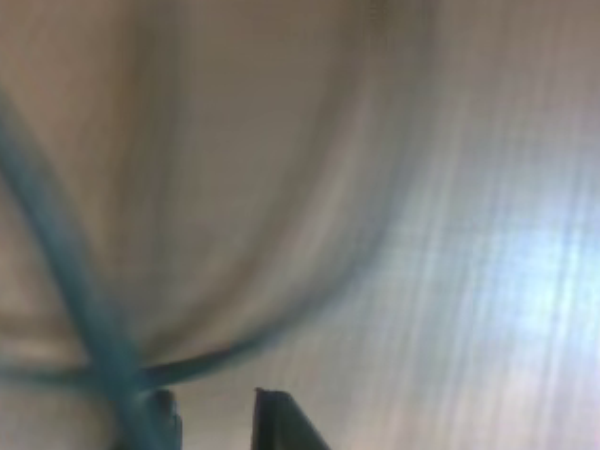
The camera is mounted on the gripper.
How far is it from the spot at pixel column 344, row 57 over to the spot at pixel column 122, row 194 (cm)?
~6.0 centimetres
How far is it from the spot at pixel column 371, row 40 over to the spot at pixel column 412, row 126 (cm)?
~2.3 centimetres
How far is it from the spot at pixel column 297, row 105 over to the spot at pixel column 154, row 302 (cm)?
~5.4 centimetres
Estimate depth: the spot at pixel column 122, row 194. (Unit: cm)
~12.9 centimetres
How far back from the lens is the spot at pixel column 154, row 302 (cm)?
~12.8 centimetres
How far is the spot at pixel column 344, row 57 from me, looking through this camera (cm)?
~14.4 centimetres
